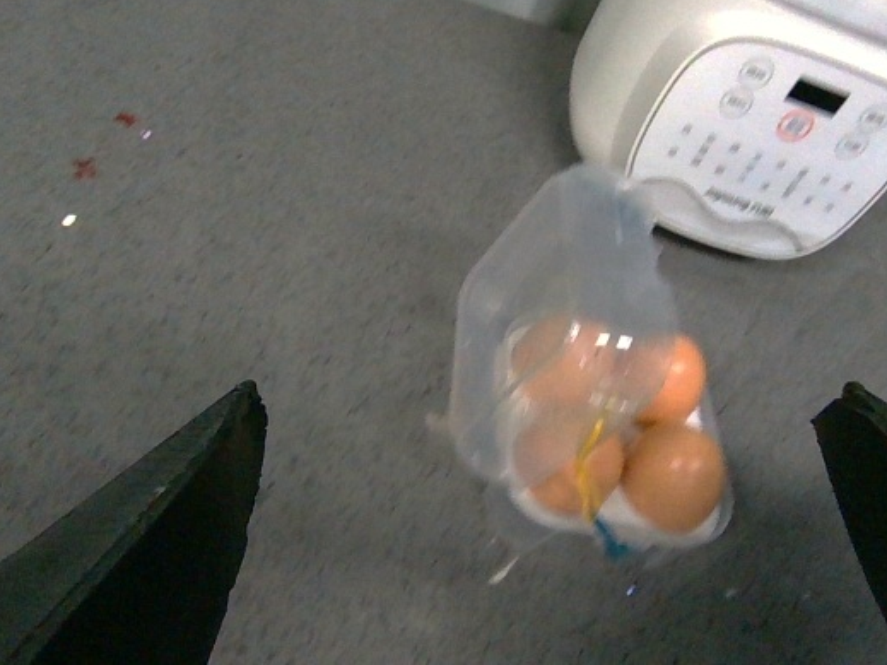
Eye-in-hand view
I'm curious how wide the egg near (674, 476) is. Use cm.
3.9 centimetres or so.
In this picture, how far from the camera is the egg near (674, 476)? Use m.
Around 0.254 metres.
